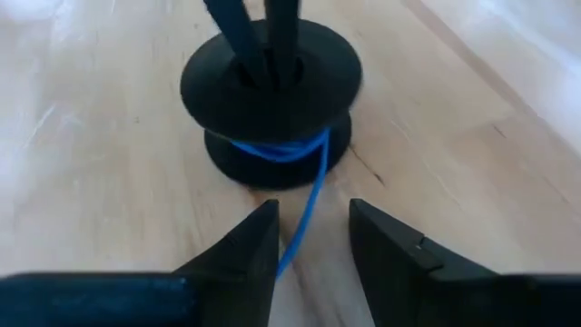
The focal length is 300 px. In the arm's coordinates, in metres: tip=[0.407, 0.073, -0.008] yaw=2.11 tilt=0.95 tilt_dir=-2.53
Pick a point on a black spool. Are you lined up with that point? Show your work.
Black spool: pixel (271, 86)
Where the gripper would land, going straight down: (317, 217)
Gap right in the image ≈ -0.013 m
Gap up in the image ≈ 0.036 m
Image right, in the arm's axes = (cos(yaw), sin(yaw)) = (cos(2.11), sin(2.11)) = (-0.513, 0.858)
Image up, in the arm's axes = (-sin(yaw), cos(yaw)) = (-0.858, -0.513)
Move = gap right · image right + gap up · image up = -0.013 · (-0.513, 0.858) + 0.036 · (-0.858, -0.513) = (-0.024, -0.030) m
New position = tip + move = (0.407, 0.073) + (-0.024, -0.030) = (0.383, 0.043) m
Length of the move = √((-0.024)² + (-0.030)²) = 0.038 m
Lined up (within 0.02 m)? 0.038 ≥ 0.02, so no
